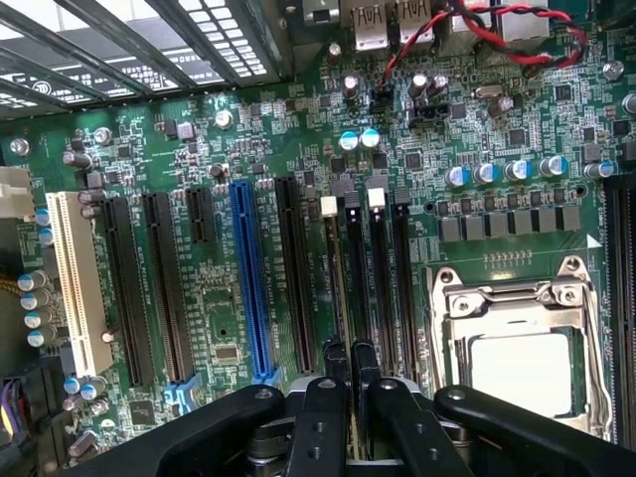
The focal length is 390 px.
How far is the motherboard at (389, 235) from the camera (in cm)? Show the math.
Actual size ≈ 28.3 cm
Edge pixels: (20, 242), (629, 231)
Size in pixels = √((629 - 20)² + (242 - 231)²) = 609 px
Distance from the camera = focal length · actual size / size in pixels = 390 · 28.3 / 609 = 18.1 cm
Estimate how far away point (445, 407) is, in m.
0.095
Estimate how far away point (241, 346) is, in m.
0.188
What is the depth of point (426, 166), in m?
0.173
